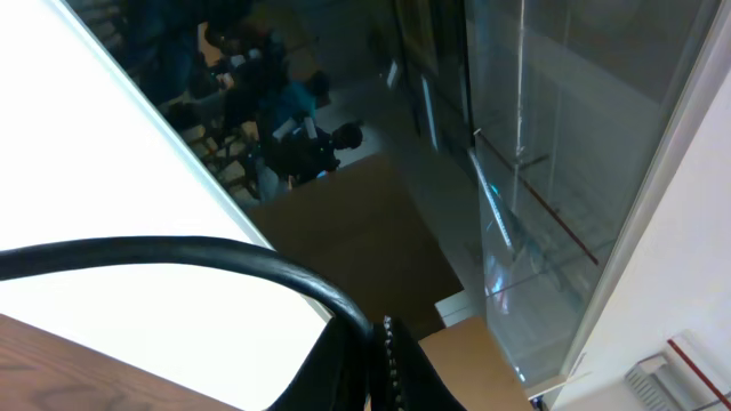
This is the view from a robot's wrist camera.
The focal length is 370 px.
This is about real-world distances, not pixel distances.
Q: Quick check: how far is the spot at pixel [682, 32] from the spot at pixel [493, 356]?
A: 88.8 cm
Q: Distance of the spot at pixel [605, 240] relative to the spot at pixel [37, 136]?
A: 153.1 cm
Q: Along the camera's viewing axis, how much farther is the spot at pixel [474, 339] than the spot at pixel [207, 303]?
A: 38.7 cm
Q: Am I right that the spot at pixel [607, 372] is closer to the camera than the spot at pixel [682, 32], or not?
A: no
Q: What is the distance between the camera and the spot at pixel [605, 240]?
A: 131.5 cm
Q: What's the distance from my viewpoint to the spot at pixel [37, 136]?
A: 41.0 cm
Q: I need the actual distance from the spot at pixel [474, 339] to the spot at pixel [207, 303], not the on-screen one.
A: 76.1 cm
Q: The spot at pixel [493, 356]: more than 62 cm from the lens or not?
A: yes
